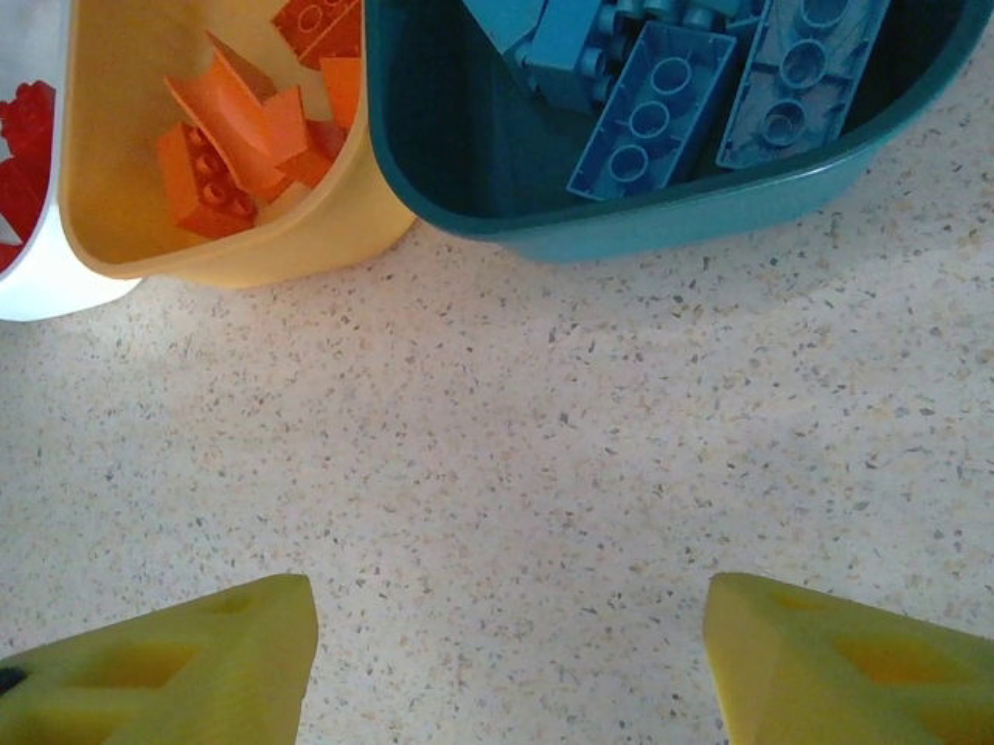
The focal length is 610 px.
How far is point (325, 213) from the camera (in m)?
0.208
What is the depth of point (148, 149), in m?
0.293
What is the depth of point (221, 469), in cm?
29.1
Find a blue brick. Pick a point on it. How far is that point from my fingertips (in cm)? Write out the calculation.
Where the fingertips would meet: pixel (508, 604), depth ~ 9.3 cm
Blue brick: pixel (657, 117), depth ~ 20.4 cm
Ahead = object depth - fingertip depth = 20.4 - 9.3 = 11.1 cm
Right of the fingertips ~ 5.2 cm
Down from the fingertips ~ -12.3 cm
Total distance = sqrt(ahead**2 + right**2 + down**2) = sqrt(11.1**2 + 5.2**2 + (-12.3)**2) = 17.4 cm
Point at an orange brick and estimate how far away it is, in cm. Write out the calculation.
Position in the image: (208, 205)
Edge pixels: (169, 207), (226, 166)
Size in pixels = sqrt((226 - 169)**2 + (207 - 166)**2) = 70 px
Actual size ~ 3.3 cm
Depth = focal length * actual size / size in pixels = 610 * 3.3 / 70 = 28.8 cm
